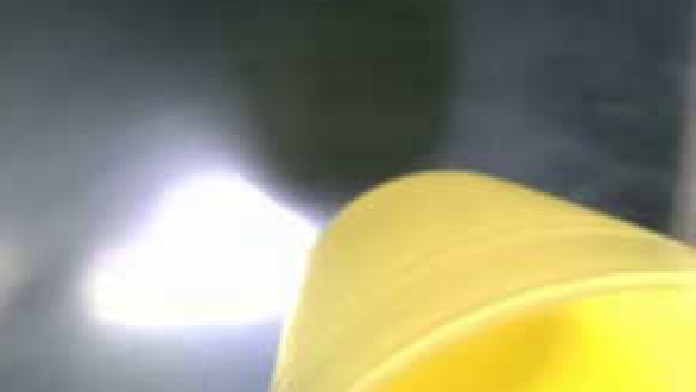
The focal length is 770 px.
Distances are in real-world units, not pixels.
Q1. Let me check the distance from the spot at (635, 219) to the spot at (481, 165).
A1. 5.1 cm

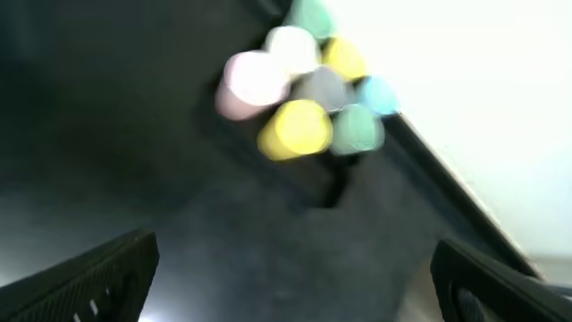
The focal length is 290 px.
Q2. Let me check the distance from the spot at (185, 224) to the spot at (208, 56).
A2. 25.0 cm

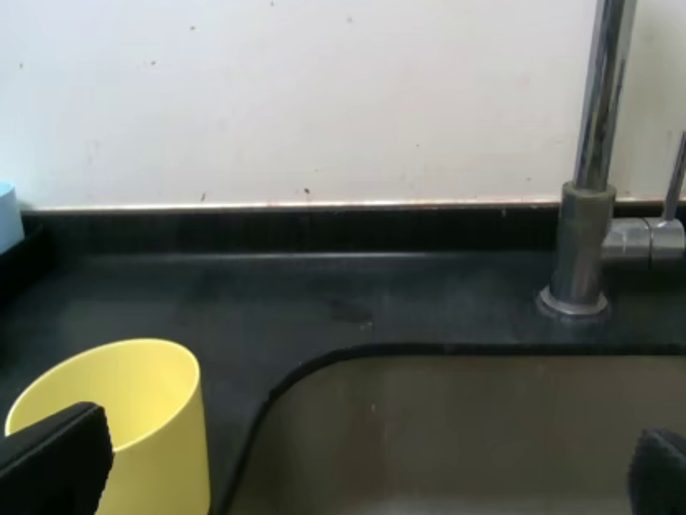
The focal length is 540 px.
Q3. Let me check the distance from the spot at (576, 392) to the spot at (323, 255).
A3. 25.7 cm

